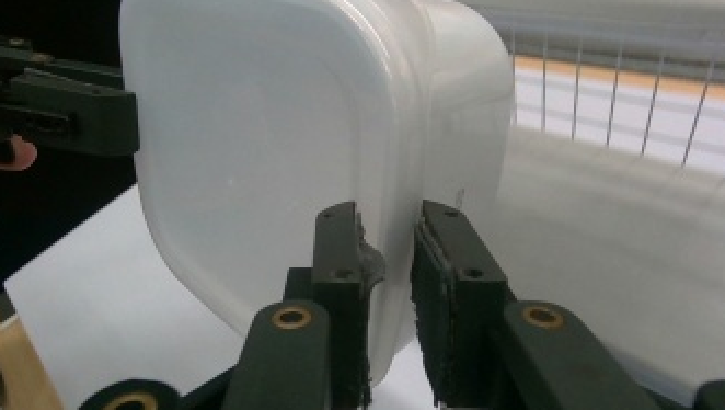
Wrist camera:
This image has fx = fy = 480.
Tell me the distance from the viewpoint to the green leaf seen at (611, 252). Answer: I can't see the green leaf here.
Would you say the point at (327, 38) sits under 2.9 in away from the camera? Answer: nope
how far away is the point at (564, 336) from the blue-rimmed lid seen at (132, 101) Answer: This photo doesn't show any blue-rimmed lid.
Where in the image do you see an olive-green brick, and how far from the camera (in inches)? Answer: I can't spot any olive-green brick.
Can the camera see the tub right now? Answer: yep
